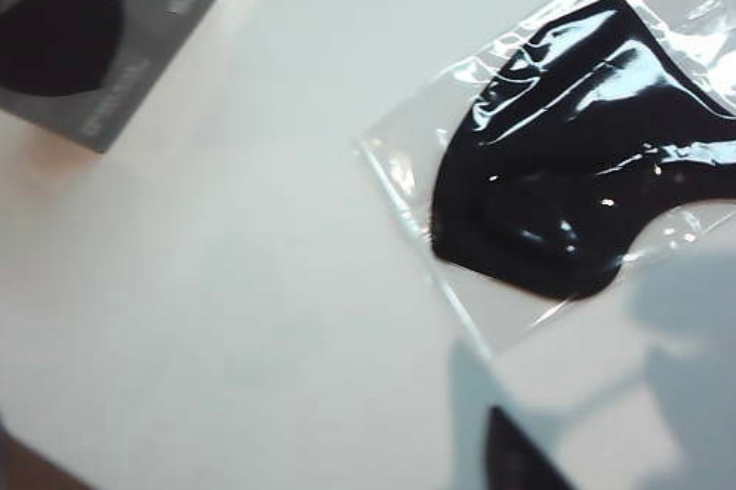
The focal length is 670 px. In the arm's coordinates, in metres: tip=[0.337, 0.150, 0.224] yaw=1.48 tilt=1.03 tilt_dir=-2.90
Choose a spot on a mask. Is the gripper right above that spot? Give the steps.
Mask: at (593, 170)
Spot straight below the gripper: (533, 440)
Offset right in the picture ≈ 0.035 m
Offset up in the picture ≈ 0.099 m
Picture right, in the arm's axes = (cos(yaw), sin(yaw)) = (cos(1.48), sin(1.48)) = (0.091, 0.996)
Picture up, in the arm's axes = (-sin(yaw), cos(yaw)) = (-0.996, 0.091)
Move = offset right × picture right + offset up × picture up = 0.035 × (0.091, 0.996) + 0.099 × (-0.996, 0.091) = (-0.095, 0.044) m
Goal = tip + move = (0.337, 0.150) + (-0.095, 0.044) = (0.242, 0.194) m
Length of the move = √((-0.095)² + 0.044²) = 0.105 m
Lined up (within 0.02 m)? 0.105 ≥ 0.02, so no
